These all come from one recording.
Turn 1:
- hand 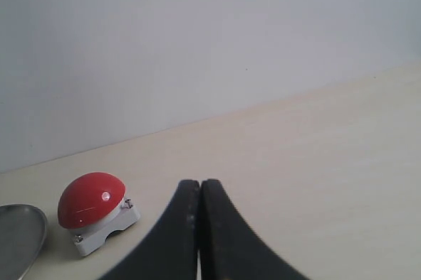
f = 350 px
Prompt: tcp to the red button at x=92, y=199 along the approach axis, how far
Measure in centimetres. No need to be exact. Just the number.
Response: 27

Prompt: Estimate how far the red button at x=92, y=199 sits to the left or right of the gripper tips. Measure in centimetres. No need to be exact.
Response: 13 to the left

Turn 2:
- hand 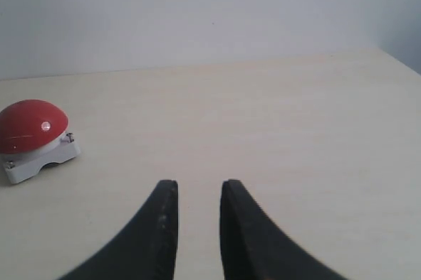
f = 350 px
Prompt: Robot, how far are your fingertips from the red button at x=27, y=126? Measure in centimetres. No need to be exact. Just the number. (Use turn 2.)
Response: 35

